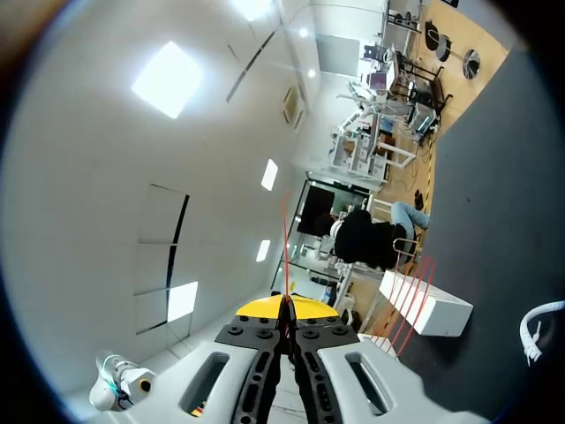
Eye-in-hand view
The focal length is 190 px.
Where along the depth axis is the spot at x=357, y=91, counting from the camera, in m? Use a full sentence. The spot at x=357, y=91 has a depth from the camera of 2.56 m.
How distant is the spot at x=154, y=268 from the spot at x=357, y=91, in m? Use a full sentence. The Euclidean distance from the spot at x=357, y=91 to the spot at x=154, y=268 measures 3.97 m.
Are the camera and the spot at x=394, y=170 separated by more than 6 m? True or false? False.
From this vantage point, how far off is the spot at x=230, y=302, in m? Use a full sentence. The spot at x=230, y=302 has a depth from the camera of 3.89 m.
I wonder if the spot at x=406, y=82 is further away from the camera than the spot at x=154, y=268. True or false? True.
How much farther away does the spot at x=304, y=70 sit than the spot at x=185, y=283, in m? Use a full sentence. The range offset of the spot at x=304, y=70 beyond the spot at x=185, y=283 is 1.22 m.
